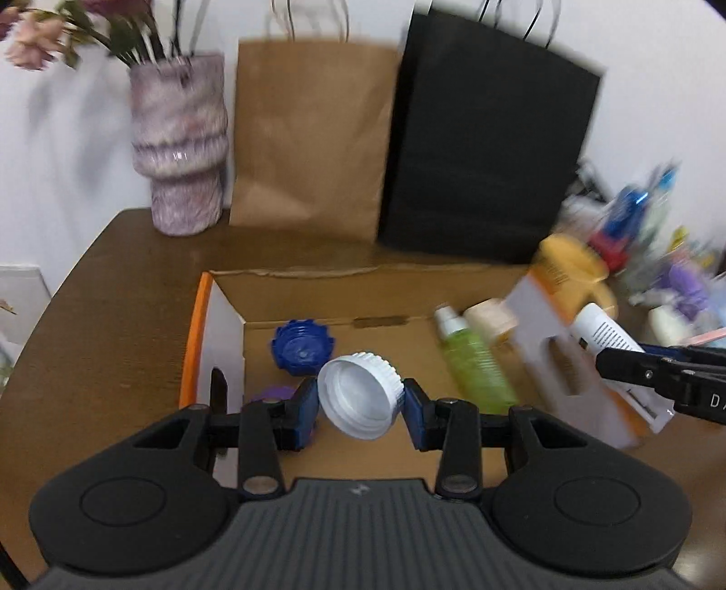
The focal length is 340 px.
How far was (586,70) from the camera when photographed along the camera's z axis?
282mm

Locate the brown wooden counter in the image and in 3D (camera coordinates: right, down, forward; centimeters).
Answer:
(118,291), at (-28.4, -1.4, 32.3)

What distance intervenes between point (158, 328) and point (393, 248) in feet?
1.026

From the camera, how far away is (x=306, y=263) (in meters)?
0.408

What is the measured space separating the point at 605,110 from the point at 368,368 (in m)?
0.628

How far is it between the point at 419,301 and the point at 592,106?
1.173 ft

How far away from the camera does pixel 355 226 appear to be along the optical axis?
0.450 metres

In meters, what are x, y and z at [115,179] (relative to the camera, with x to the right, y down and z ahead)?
(-0.425, -0.214, 0.441)

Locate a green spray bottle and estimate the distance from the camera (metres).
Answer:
(472, 363), 0.289 metres

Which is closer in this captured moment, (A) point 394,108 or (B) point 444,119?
(B) point 444,119

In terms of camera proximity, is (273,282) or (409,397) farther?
(273,282)

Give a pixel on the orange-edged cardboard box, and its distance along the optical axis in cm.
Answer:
(200, 313), 22.6 cm

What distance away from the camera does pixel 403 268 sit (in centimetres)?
31.2

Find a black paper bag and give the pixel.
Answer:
(490, 150)

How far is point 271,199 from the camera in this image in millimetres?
435

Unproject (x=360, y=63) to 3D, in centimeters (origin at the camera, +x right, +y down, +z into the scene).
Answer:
(-0.1, -28.6, 33.2)

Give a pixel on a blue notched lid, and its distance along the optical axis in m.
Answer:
(302, 347), 0.283 m

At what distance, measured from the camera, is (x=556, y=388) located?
0.288 meters

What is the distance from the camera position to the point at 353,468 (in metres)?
0.231

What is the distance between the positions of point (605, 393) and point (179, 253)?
496mm

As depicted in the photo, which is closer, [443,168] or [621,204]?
[443,168]

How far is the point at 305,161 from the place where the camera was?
40.3 cm
